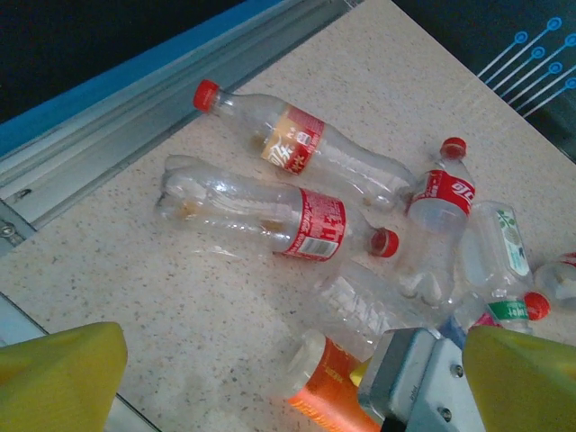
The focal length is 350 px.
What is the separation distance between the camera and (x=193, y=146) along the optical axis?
35.8 centimetres

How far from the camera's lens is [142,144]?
34.8 cm

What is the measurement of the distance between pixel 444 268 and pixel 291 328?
0.166 meters

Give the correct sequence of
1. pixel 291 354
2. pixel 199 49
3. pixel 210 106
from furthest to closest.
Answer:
pixel 199 49
pixel 210 106
pixel 291 354

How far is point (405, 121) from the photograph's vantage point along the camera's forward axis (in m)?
0.498

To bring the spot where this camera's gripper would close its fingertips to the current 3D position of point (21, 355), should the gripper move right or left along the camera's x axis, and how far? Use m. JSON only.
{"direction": "left", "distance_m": 0.057}

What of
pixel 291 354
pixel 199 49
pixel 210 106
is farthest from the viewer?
pixel 199 49

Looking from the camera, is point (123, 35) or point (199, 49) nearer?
point (123, 35)

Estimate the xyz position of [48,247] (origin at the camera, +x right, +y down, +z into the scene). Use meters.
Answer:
(-0.190, 0.025, 0.275)

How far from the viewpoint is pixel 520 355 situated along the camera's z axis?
0.235 feet

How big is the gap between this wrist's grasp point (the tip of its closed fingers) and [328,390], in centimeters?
18.4

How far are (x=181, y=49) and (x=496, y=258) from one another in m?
0.443

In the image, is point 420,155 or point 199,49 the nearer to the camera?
point 199,49

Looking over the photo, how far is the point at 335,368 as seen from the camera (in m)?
0.258

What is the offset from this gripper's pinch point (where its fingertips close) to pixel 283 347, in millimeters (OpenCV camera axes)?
(-5, 83, 216)

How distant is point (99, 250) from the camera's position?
0.286 meters

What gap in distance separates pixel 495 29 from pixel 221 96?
0.500 metres

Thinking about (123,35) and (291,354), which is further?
(123,35)

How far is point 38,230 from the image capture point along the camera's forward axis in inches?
11.04

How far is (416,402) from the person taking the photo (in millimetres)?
137

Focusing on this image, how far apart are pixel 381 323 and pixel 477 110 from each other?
431 millimetres

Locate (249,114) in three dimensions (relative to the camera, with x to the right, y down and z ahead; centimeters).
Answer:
(-3.7, -9.8, 34.1)

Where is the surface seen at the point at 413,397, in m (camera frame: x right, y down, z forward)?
(0.051, 0.074, 0.140)

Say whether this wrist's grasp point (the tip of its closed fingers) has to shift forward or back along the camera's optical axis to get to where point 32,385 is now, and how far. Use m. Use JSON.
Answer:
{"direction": "back", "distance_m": 0.031}

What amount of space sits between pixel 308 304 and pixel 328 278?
3.5 cm

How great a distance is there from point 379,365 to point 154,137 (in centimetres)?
30.2

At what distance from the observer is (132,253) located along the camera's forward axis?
0.295 meters
